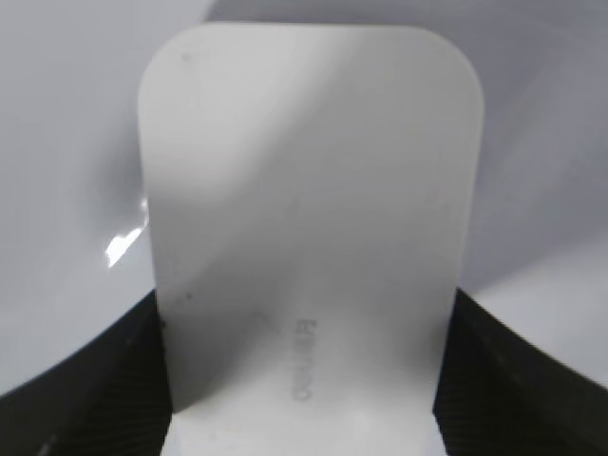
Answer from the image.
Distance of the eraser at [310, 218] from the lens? About 8.8 centimeters.
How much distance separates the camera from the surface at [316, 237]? About 9.0 centimeters.
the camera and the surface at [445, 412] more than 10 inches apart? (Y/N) N.
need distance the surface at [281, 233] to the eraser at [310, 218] About 0.6 centimeters.
